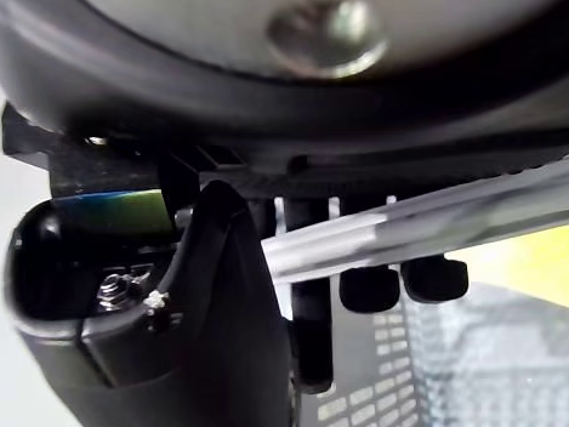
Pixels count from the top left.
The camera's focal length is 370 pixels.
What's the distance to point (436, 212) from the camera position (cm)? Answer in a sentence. Measured from the camera, point (436, 212) is 9.2 centimetres away.
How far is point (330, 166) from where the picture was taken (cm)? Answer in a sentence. Point (330, 166) is at a depth of 7.2 centimetres.
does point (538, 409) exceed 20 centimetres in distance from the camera Yes
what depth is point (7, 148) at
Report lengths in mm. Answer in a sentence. The camera is separated from point (7, 148) by 64 millimetres.
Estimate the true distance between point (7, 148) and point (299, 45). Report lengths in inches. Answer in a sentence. From point (7, 148) to point (299, 45) it is 2.0 inches.
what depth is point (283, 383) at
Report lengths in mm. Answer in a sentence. Relative to the camera, point (283, 383) sits at a depth of 79 millimetres.
